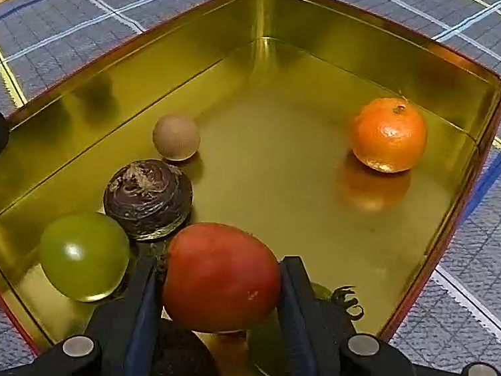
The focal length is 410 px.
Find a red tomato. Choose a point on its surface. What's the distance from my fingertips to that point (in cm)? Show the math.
Where the fingertips would meet: pixel (221, 276), depth ≈ 12.9 cm
Red tomato: pixel (222, 277), depth ≈ 10.0 cm
Ahead = object depth - fingertip depth = 10.0 - 12.9 = -2.9 cm
Right of the fingertips ≈ 0.0 cm
Down from the fingertips ≈ -0.8 cm
Total distance = sqrt(ahead^2 + right^2 + down^2) = sqrt((-2.9)^2 + 0.0^2 + (-0.8)^2) = 3.0 cm
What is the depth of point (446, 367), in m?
0.133
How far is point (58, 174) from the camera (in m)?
0.212
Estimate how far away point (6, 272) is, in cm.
17.1
